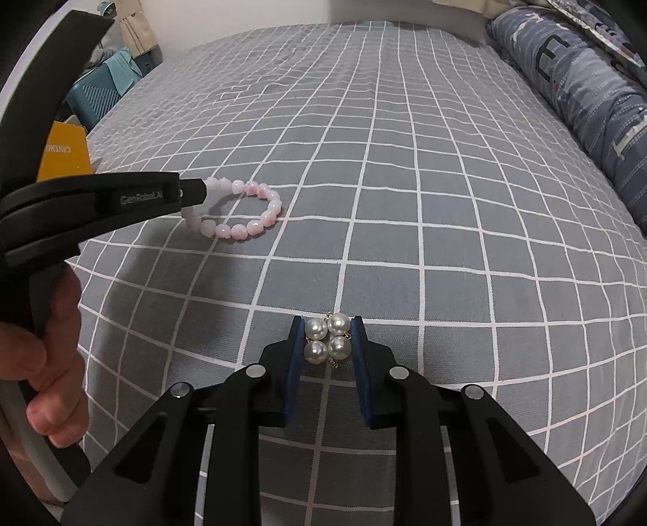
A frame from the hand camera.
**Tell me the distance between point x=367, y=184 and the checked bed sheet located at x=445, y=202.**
2.6 inches

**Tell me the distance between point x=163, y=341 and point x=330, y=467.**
5.0 inches

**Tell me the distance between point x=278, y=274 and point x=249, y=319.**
1.4 inches

